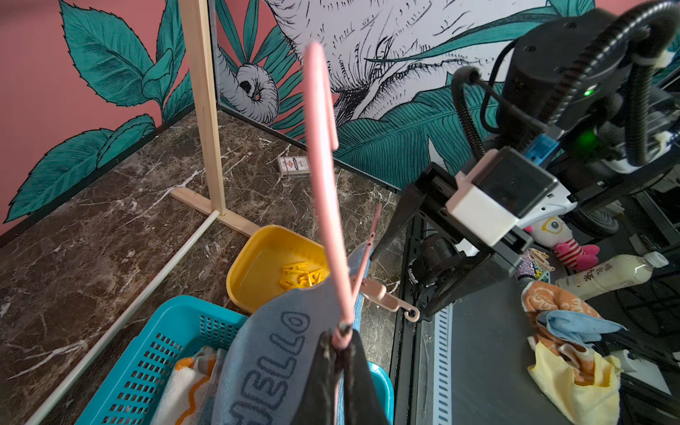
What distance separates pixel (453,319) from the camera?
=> 55.1 cm
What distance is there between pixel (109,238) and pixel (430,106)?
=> 76.3 cm
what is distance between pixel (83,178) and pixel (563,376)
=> 109.7 cm
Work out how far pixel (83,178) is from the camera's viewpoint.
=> 51.8 cm
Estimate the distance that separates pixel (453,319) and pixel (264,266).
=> 44.6 cm
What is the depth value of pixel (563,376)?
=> 49.4 cm
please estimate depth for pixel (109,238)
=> 44.5 cm
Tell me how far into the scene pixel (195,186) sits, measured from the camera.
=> 56.0 cm
